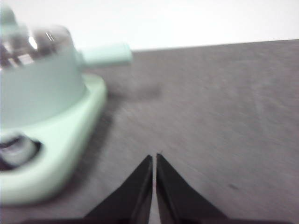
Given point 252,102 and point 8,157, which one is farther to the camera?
point 252,102

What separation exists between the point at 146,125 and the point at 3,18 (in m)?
0.246

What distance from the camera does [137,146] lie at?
0.313m

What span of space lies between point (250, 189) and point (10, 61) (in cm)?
30.6

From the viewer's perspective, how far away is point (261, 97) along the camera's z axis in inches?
15.57

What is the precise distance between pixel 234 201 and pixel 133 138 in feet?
0.540

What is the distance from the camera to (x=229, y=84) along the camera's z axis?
45.1cm

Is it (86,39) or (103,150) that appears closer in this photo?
(103,150)

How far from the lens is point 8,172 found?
217mm

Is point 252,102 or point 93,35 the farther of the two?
point 93,35

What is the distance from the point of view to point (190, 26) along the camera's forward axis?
65.5cm

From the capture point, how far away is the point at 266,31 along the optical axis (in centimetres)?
64.8

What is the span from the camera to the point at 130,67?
58.7 centimetres

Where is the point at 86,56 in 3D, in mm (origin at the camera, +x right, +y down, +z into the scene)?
(-100, -82, 319)

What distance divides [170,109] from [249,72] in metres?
0.235

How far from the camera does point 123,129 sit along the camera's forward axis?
1.150ft

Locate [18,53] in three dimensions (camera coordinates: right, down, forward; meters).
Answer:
(-0.155, -0.067, 0.243)
